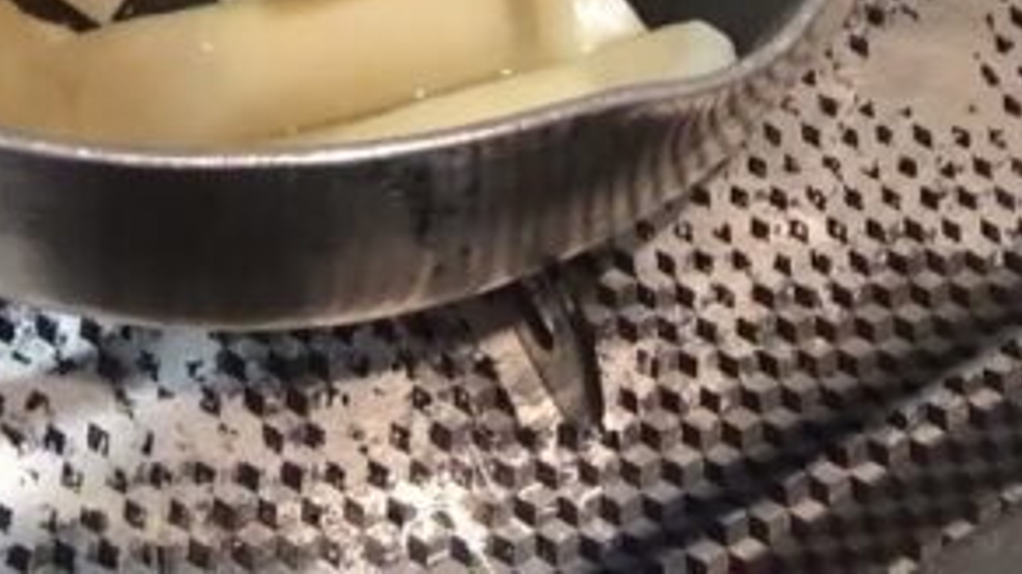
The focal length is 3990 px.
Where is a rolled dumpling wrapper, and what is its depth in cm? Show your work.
Location: (337, 50)
Endpoints: (78, 99), (624, 1)
Span in pixels = sqrt((624 - 78)^2 + (99 - 1)^2) = 555 px
True span: about 7.3 cm
Depth = focal length * true span / span in pixels = 3990 * 7.3 / 555 = 52.5 cm
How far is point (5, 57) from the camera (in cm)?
51.8
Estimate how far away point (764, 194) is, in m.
0.540
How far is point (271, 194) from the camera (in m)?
0.449
